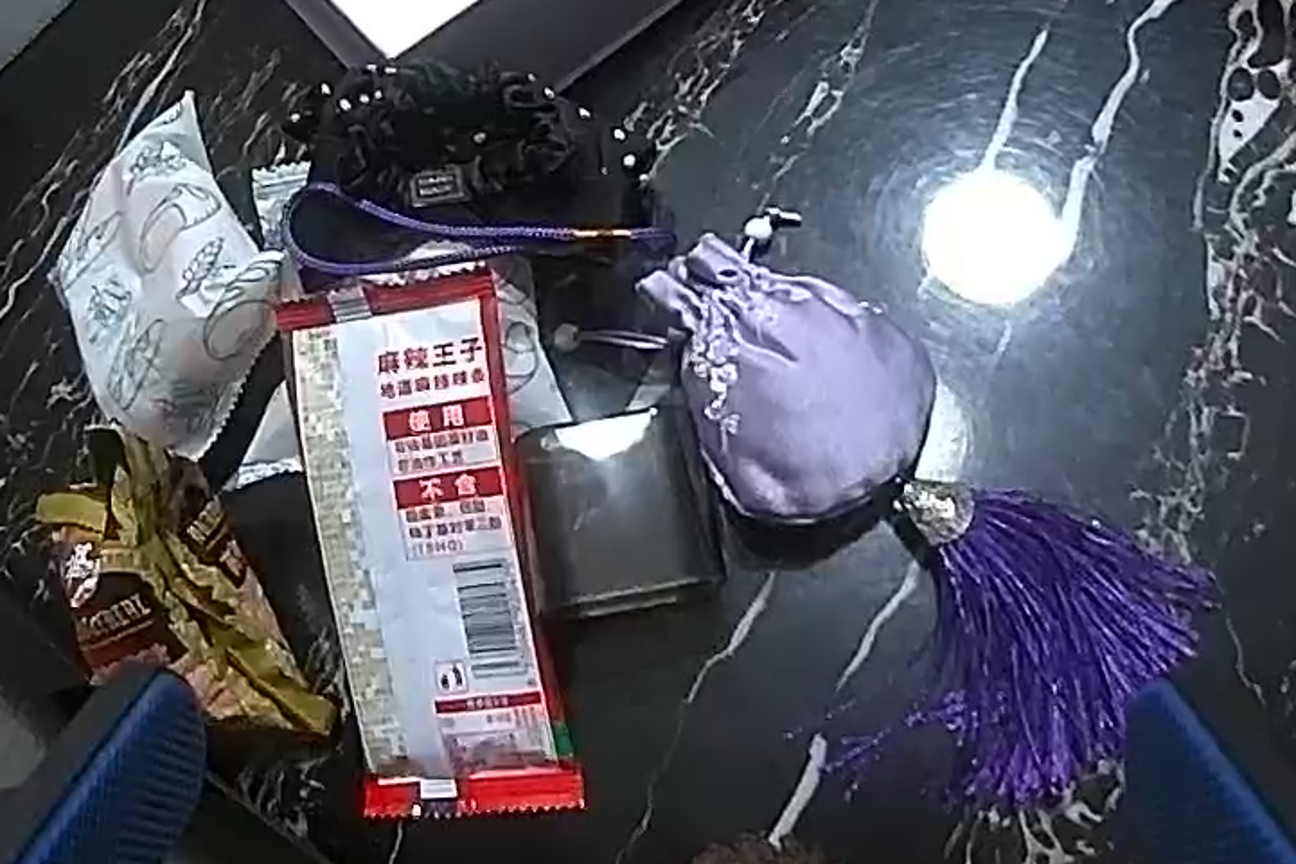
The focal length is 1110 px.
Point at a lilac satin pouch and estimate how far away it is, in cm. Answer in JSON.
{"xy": [811, 396], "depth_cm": 25.8}
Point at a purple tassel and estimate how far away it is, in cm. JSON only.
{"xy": [1061, 615], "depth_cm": 25.7}
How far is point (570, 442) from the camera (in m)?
0.263
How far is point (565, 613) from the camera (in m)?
0.254
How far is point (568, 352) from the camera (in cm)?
31.3
